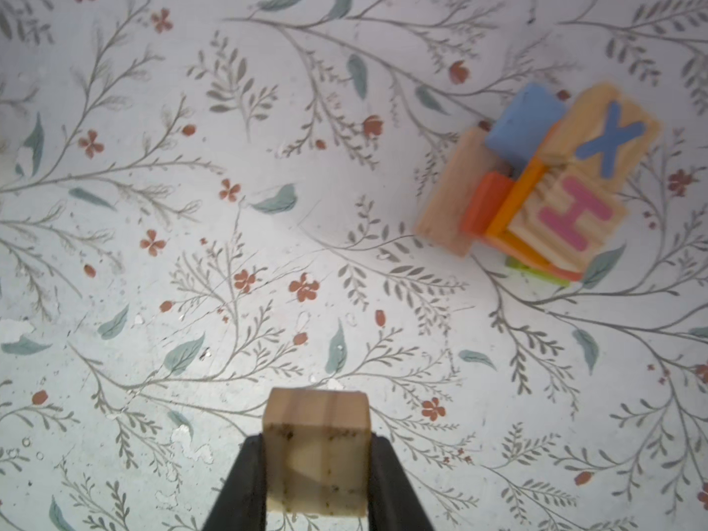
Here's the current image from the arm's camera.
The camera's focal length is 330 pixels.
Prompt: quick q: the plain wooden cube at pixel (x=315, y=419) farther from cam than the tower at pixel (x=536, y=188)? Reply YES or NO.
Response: NO

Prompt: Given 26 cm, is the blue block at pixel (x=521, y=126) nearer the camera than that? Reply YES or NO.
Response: YES

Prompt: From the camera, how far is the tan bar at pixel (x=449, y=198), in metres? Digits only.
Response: 0.183

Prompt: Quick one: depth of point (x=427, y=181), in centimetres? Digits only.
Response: 19.6

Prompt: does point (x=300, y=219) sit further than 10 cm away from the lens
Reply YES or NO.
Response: YES

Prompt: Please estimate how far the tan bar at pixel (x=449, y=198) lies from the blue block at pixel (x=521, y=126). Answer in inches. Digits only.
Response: 1.7

